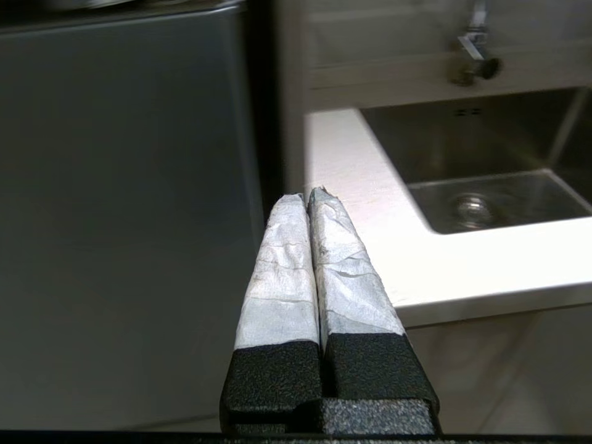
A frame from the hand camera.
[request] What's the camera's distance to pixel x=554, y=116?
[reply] 91.4 centimetres.
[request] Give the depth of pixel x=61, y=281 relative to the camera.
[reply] 22.1 centimetres.
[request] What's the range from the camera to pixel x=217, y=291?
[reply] 25.4 centimetres.
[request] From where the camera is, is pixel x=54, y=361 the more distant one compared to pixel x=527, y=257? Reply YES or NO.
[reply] NO.
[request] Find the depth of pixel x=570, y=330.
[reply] 52.4 centimetres.
